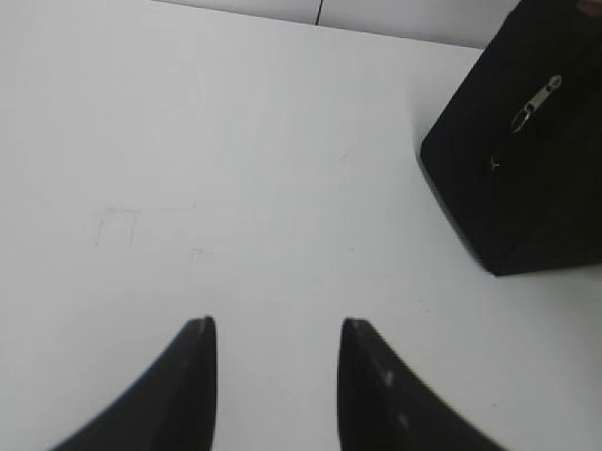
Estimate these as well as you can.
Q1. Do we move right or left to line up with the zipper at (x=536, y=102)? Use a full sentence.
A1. The zipper at (x=536, y=102) lies to the gripper's right.

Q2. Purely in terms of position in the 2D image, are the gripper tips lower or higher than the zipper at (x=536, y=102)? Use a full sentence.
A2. The gripper tips are lower in the 2D image.

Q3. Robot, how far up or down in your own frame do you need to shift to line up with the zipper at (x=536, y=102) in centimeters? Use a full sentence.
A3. On the wrist cam picture, the zipper at (x=536, y=102) is away from where the fingers aim, vertically, by 0.7 centimetres up.

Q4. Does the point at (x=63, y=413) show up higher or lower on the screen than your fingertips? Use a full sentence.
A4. The point at (x=63, y=413) is lower in the picture.

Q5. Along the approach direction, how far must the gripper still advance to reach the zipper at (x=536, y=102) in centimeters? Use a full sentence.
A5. For the fingertips to be even with the zipper at (x=536, y=102), the arm must advance 30.2 centimetres.

